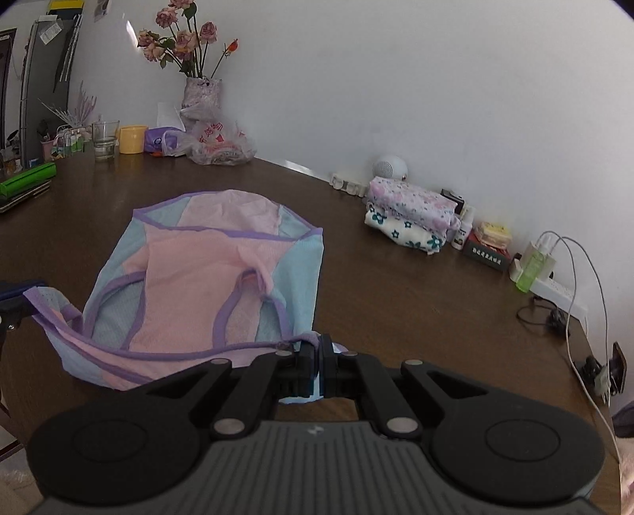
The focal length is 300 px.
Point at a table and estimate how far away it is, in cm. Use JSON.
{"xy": [396, 301], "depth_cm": 36.7}
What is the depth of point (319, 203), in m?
0.609
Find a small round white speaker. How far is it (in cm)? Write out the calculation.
Pixel: (388, 168)
Edges: (373, 163), (408, 170)
Size in pixels = sqrt((408 - 373)^2 + (170 - 163)^2) = 36 px
Actual size: about 8.0 cm
Depth = focal length * actual size / size in pixels = 300 * 8.0 / 36 = 66.7 cm
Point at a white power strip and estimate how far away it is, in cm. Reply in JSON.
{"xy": [559, 291], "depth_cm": 47.1}
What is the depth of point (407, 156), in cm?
65.8
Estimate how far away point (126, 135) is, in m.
0.665
